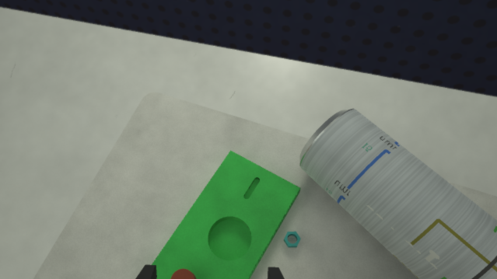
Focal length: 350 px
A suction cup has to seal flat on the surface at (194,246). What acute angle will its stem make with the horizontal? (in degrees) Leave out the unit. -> 90
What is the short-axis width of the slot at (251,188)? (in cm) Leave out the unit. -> 0.4
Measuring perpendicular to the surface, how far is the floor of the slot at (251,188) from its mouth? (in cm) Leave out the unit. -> 0.3
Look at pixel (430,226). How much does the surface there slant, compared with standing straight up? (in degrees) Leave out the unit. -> 65
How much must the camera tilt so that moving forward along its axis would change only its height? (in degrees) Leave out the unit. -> 28
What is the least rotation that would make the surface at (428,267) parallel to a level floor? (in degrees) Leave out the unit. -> 65
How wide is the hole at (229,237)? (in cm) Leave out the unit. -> 2.9
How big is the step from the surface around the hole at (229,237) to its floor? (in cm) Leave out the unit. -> 0.8
